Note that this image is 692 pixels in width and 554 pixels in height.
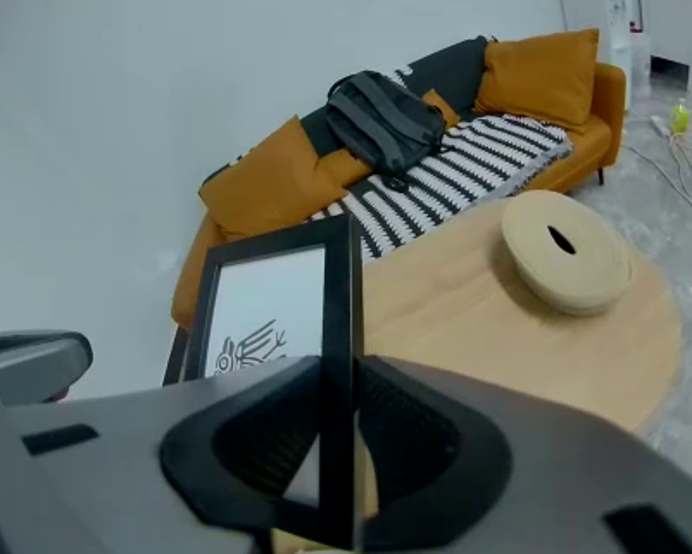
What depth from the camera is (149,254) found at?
4.150 feet

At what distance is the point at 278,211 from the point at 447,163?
0.642m

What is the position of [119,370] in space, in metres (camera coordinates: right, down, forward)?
(-1.079, 0.495, 1.007)

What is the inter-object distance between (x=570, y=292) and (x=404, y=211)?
1.789 feet

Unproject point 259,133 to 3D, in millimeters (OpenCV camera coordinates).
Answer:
(-384, -624, 993)

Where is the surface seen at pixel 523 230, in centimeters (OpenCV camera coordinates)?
(27.9, -6.5, 35.7)

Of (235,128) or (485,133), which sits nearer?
(485,133)

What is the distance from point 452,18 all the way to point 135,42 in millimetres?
1392

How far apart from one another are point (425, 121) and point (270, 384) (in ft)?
3.253

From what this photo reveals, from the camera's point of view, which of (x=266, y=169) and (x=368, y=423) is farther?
(x=266, y=169)

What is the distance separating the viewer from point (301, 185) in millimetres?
907

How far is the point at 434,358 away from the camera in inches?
16.29

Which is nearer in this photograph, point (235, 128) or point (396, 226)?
point (396, 226)

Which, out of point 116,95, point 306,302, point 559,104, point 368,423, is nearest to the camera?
point 368,423

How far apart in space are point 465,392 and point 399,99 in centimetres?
106.3

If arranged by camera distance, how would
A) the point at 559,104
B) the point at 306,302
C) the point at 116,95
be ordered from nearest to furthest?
the point at 306,302, the point at 559,104, the point at 116,95

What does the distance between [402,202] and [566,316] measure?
566mm

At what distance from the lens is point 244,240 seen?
0.149 metres

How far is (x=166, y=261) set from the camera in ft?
4.325

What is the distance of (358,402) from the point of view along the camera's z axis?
0.116 metres

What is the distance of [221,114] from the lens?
2.951 ft

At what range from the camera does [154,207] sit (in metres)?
1.103

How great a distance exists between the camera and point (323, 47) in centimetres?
80.2
